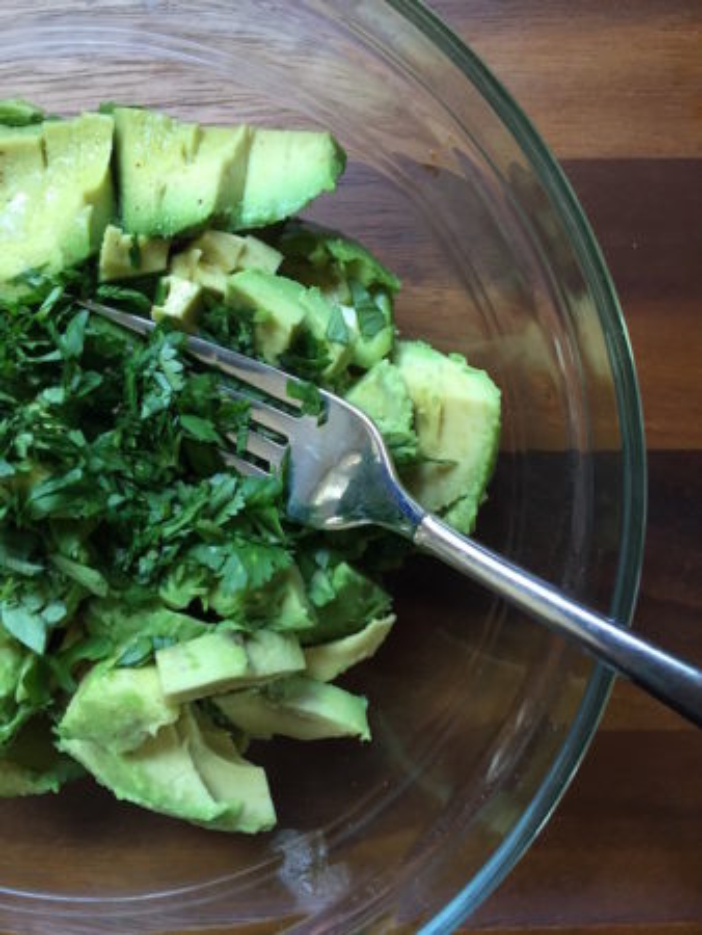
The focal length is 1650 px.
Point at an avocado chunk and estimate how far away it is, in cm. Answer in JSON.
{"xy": [214, 173], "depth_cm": 34.8}
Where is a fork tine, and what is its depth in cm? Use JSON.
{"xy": [212, 356], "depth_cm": 35.0}
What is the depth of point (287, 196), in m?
0.349
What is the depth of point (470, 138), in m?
0.380
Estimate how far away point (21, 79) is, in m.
0.389
